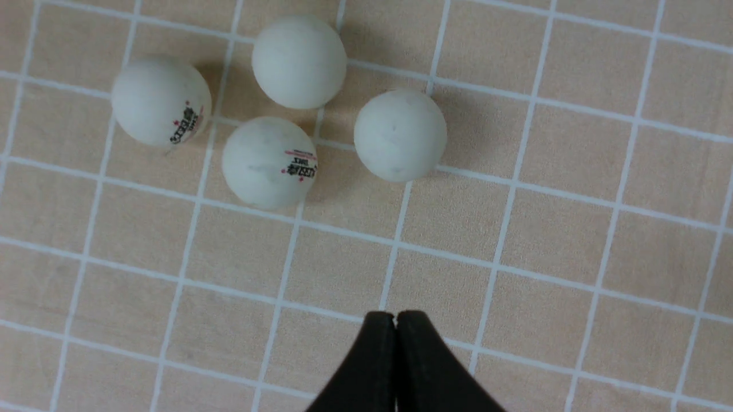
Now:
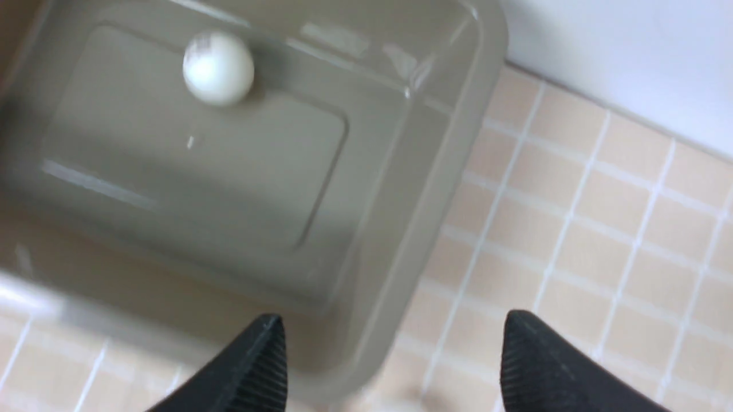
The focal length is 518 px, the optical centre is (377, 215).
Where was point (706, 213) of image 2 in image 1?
out of view
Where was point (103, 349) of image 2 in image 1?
out of view
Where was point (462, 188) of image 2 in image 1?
out of view
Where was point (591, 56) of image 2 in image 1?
out of view
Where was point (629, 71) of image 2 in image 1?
out of view
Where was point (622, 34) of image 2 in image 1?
out of view
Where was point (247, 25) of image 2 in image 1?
out of view
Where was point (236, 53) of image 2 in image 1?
out of view
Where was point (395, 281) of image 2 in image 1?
out of view
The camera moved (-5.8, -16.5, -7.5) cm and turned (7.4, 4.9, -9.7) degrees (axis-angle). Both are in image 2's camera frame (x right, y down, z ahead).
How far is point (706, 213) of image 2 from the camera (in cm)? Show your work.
Match in image 1: out of view, so can't triangulate
Estimated depth ~ 34.4 cm
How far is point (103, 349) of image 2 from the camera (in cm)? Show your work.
Match in image 1: out of view, so can't triangulate
Estimated depth ~ 31.9 cm
